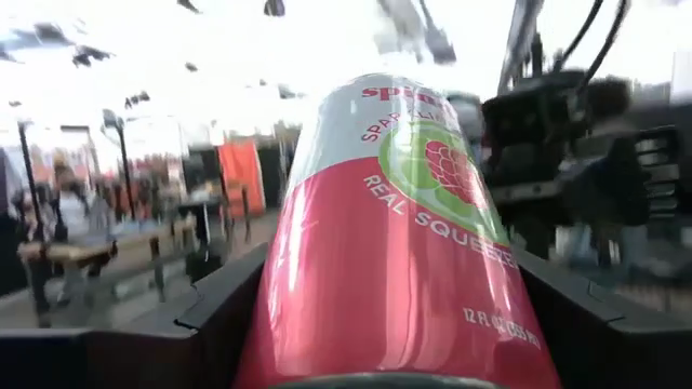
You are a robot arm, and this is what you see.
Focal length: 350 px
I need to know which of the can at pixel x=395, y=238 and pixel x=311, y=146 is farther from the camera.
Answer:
pixel x=311, y=146
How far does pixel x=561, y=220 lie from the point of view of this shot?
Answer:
roughly 257 millimeters
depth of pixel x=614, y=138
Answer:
roughly 211 millimeters
